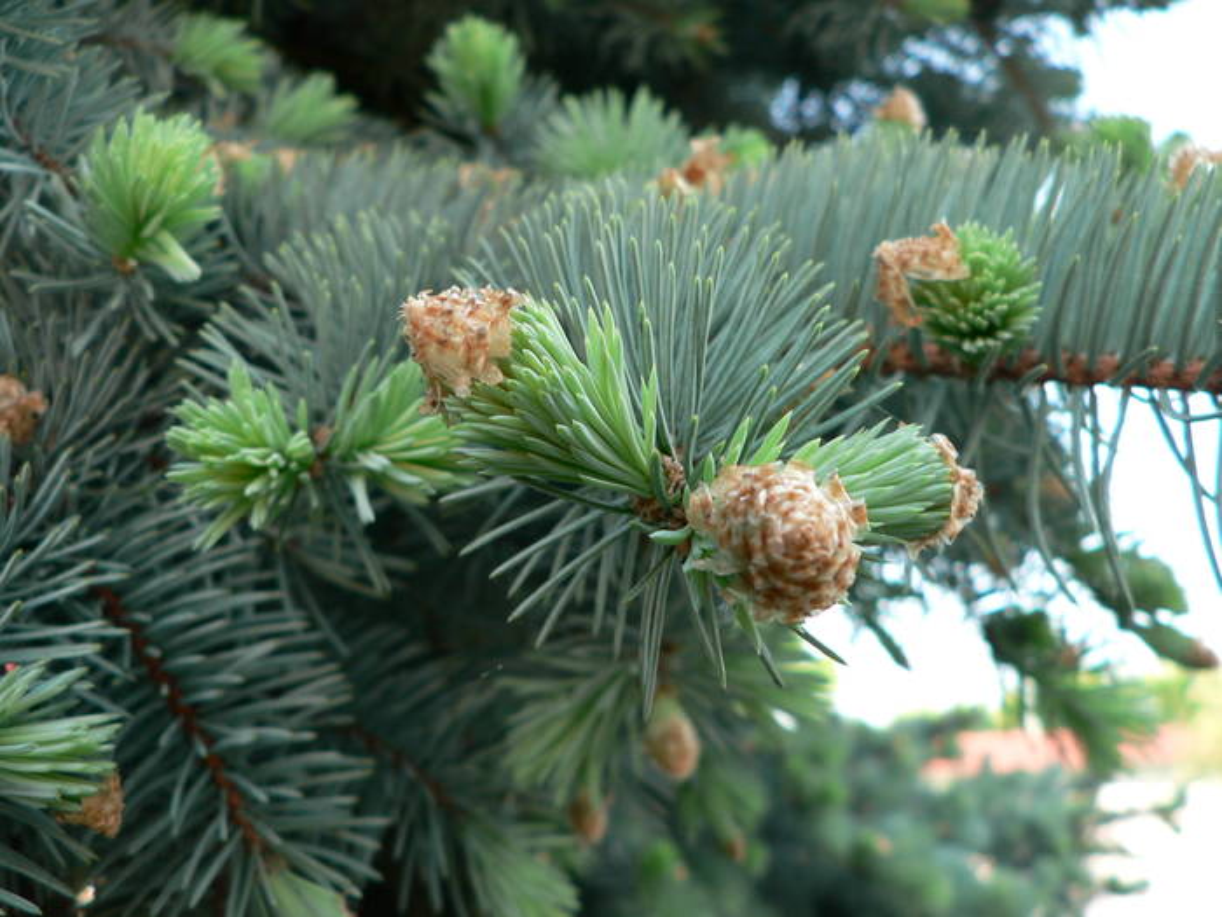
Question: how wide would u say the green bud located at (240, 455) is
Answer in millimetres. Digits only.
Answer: 19

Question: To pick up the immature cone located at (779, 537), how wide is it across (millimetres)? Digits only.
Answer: 13

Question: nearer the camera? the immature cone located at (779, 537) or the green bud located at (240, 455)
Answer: immature cone

